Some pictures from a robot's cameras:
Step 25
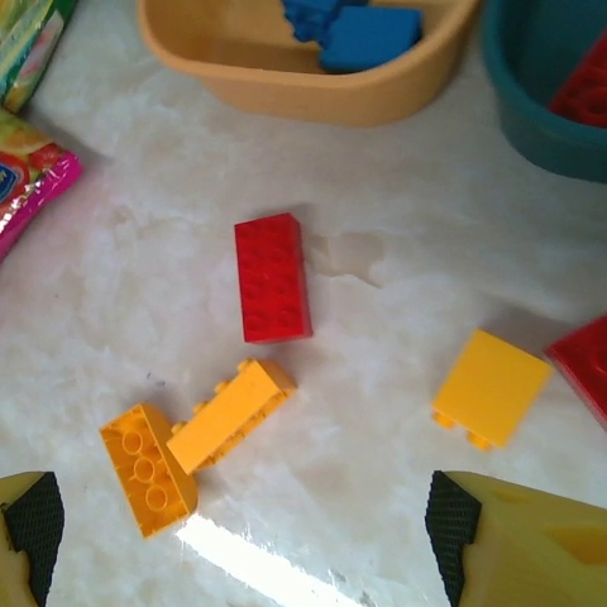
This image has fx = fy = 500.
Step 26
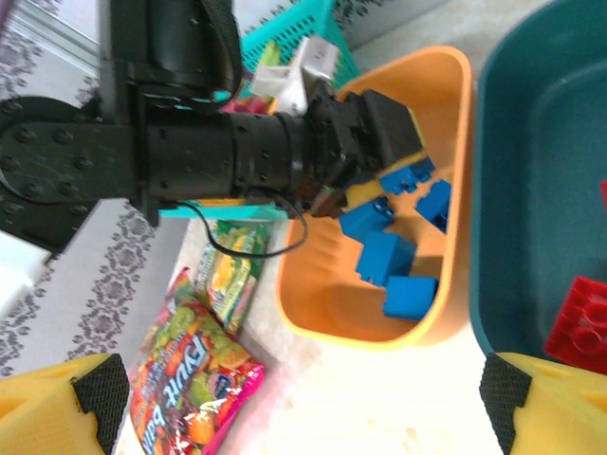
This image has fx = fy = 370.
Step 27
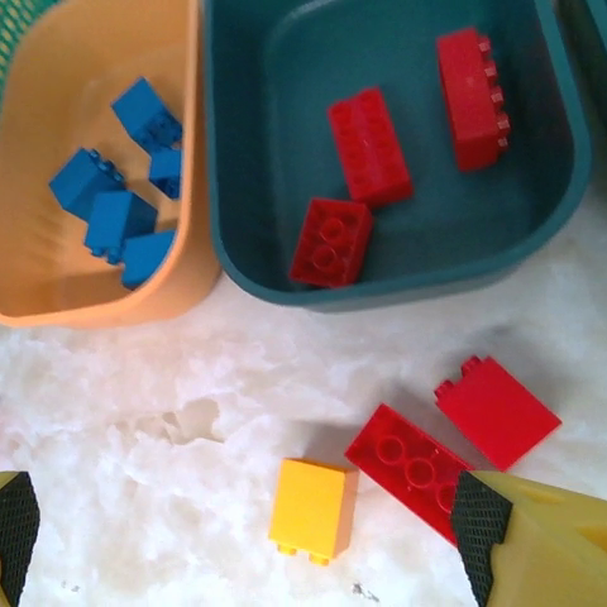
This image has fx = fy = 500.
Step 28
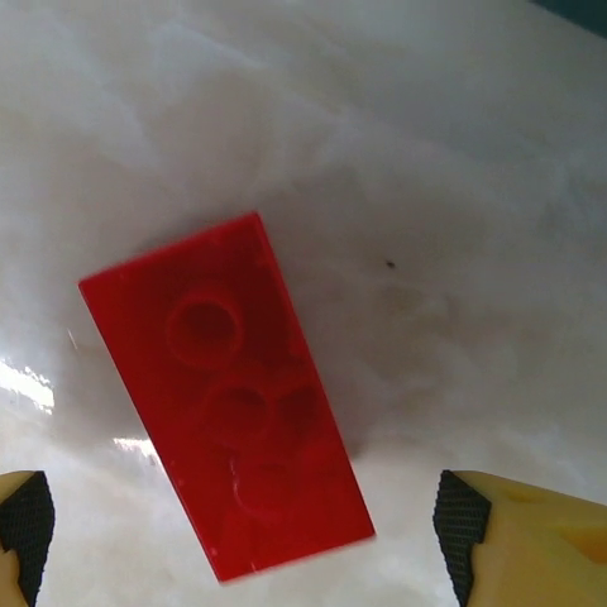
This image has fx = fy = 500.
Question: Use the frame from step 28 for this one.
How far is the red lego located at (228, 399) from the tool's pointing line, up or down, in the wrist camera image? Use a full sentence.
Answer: The tool-frame vertical offset from the gripper line to the red lego located at (228, 399) comes out to 2.1 centimeters up.

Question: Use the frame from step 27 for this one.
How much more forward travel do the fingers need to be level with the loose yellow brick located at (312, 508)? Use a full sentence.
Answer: Counting only the direction the gripper points, the loose yellow brick located at (312, 508) is ahead of the jaw tips by 9.7 centimeters.

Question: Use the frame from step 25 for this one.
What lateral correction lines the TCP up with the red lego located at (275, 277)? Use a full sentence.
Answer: To line the gripper up with the red lego located at (275, 277), it needs to move 1.6 centimeters to the right.

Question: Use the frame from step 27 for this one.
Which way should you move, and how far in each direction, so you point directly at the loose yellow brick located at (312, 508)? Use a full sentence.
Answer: To point right at the loose yellow brick located at (312, 508), I need to shift 3.2 centimeters to the right and 11.0 centimeters down.

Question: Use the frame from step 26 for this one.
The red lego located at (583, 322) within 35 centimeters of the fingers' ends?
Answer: Yep.

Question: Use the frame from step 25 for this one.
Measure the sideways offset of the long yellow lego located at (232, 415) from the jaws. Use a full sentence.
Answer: Lining my fingers up with the long yellow lego located at (232, 415) takes a sideways move of 0.5 centimeters to the left.

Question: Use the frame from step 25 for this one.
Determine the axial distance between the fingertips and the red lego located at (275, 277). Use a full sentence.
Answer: Looking down the gripper's axis, the fingertips are behind the red lego located at (275, 277) by 16.5 centimeters.

